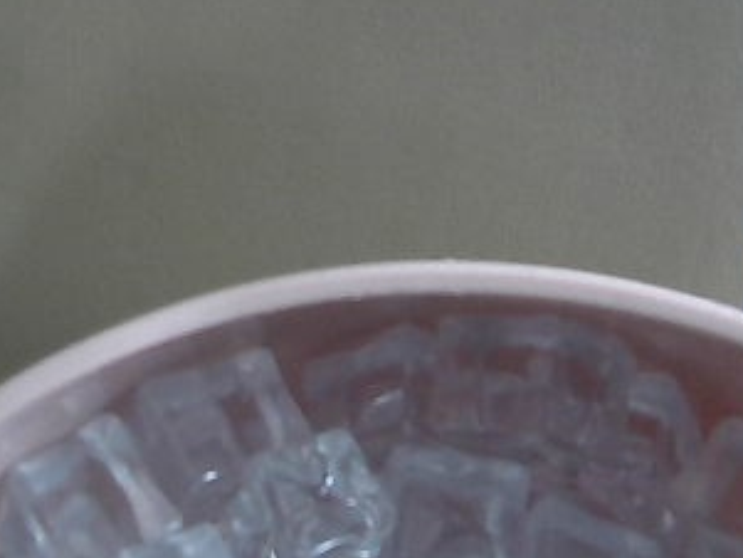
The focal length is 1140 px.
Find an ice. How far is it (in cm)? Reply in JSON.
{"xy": [457, 499], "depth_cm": 17.9}
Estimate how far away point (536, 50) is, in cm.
22.5
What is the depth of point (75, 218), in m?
0.235
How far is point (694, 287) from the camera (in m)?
0.225
